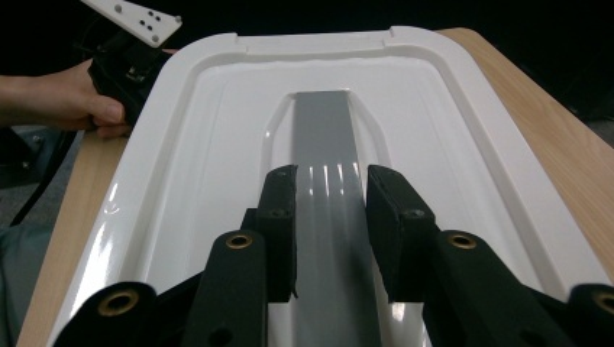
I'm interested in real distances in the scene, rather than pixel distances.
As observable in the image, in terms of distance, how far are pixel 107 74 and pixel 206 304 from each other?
1.052 ft

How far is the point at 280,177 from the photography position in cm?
9.8

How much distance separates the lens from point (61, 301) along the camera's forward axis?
0.847ft

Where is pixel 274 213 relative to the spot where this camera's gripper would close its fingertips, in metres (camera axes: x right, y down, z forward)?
(-0.017, 0.003, -0.034)

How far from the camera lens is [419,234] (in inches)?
2.97

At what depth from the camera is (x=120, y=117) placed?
320 mm

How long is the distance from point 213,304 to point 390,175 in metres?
0.07

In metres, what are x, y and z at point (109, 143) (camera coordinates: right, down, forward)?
(-0.234, -0.035, 0.372)

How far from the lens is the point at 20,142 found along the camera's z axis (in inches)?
43.83

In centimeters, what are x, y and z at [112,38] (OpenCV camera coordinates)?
(-18.5, -12.9, 29.8)

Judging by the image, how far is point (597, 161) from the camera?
0.34 meters

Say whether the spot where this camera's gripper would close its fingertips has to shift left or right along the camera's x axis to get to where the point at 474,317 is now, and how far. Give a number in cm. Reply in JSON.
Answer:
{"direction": "right", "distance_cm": 2.0}

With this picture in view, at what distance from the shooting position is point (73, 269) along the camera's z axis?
0.903ft

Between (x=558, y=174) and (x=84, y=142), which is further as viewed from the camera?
(x=84, y=142)

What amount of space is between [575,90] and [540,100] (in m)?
1.07

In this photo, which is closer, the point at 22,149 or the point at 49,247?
the point at 49,247

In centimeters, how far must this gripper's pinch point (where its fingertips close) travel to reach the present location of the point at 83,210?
30.9

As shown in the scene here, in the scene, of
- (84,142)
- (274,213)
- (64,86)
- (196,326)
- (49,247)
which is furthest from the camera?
(84,142)

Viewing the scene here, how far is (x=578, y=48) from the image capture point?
108.4 centimetres

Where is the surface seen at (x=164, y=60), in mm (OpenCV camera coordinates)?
(-152, -121, 335)

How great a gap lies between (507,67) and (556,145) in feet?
0.52

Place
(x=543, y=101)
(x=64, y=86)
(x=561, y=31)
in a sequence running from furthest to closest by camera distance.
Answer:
(x=561, y=31)
(x=543, y=101)
(x=64, y=86)

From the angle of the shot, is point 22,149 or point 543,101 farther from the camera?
point 22,149

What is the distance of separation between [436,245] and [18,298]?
44.8 cm

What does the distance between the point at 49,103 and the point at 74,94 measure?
3.4 cm

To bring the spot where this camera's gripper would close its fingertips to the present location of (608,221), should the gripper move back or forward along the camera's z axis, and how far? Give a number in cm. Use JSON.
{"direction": "forward", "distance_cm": 18.1}

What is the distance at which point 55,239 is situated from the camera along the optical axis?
0.29 metres
